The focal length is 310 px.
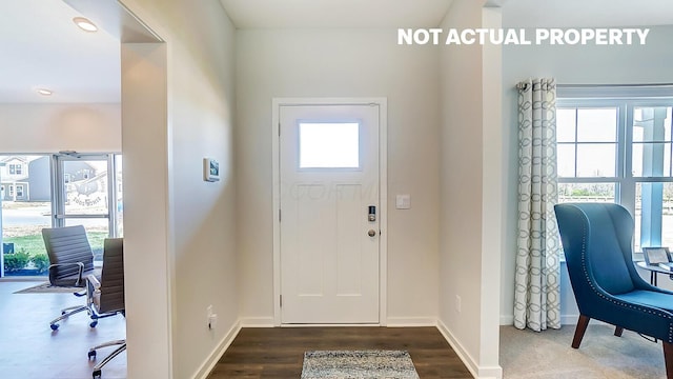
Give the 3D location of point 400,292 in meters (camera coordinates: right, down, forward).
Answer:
(0.57, 0.93, 2.84)

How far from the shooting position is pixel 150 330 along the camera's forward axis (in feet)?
5.37

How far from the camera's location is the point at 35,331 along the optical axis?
2.87 m

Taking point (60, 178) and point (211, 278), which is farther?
point (60, 178)

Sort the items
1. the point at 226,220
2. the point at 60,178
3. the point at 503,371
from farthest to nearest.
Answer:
the point at 60,178 → the point at 226,220 → the point at 503,371

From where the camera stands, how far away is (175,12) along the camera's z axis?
1.75 m

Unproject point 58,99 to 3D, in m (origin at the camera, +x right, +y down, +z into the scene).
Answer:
(-4.02, -1.30, 4.54)

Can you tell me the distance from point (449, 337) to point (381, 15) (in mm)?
2670

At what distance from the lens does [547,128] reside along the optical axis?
264cm

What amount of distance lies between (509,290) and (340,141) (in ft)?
6.61

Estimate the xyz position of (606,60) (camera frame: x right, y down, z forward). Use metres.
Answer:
(2.39, -1.14, 2.79)

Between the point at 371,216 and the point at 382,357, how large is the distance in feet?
3.65

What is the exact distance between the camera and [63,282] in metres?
3.01

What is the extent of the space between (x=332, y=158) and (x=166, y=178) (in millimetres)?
1498

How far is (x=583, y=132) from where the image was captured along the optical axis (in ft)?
9.44

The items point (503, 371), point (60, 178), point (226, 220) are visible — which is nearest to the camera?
point (503, 371)

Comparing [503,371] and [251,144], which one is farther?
[251,144]

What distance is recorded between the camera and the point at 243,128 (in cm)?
282

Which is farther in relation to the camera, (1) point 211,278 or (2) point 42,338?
(2) point 42,338

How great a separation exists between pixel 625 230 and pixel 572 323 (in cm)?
95

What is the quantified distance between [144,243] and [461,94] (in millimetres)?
2248

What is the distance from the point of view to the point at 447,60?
2584 mm

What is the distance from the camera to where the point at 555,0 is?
2.33 meters
